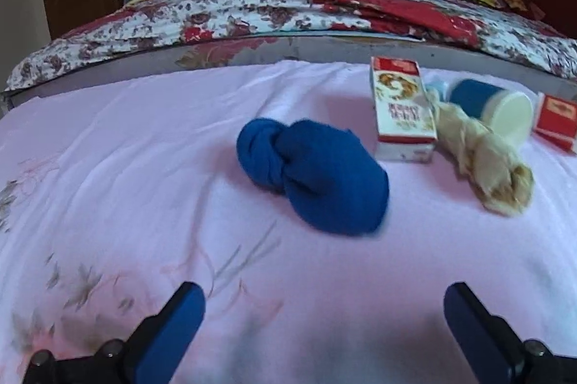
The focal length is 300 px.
1. The knotted blue rag width?
Roughly 0.064 m.
